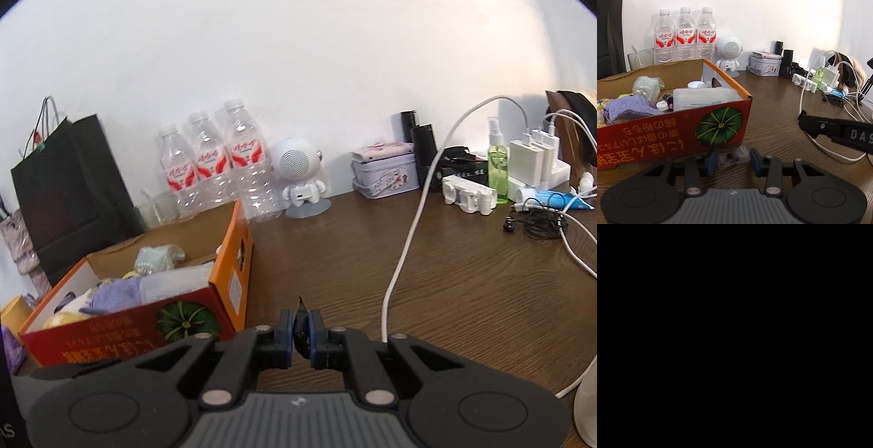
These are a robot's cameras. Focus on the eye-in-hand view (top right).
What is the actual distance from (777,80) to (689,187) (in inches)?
17.76

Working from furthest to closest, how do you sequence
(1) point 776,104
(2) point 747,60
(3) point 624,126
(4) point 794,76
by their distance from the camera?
1. (2) point 747,60
2. (4) point 794,76
3. (1) point 776,104
4. (3) point 624,126

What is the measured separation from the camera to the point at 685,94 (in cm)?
15.5

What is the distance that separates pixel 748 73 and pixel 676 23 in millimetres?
302

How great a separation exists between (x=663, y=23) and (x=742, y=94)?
34.1cm

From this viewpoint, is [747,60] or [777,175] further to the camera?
[747,60]

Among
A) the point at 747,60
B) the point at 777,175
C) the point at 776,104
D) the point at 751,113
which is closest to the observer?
the point at 777,175

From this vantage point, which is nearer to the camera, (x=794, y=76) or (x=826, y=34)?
(x=794, y=76)

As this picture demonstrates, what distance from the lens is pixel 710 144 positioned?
165 mm

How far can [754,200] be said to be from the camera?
5.1 cm

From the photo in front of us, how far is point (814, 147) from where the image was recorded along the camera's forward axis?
193 millimetres

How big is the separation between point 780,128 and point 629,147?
0.741 ft

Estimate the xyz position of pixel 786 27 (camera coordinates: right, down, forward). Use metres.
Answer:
(0.224, -0.368, 0.481)

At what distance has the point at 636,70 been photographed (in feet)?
0.807

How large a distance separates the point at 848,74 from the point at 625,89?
0.962 meters

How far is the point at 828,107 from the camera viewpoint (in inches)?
12.86

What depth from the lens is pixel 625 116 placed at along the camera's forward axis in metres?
0.097

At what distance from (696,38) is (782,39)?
1.205ft

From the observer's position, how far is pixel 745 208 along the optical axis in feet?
0.154

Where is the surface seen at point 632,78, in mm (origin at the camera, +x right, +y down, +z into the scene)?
(-238, -82, 247)

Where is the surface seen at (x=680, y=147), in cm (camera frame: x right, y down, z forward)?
(-6.3, 4.1, 14.8)

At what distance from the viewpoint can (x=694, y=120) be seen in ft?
0.442
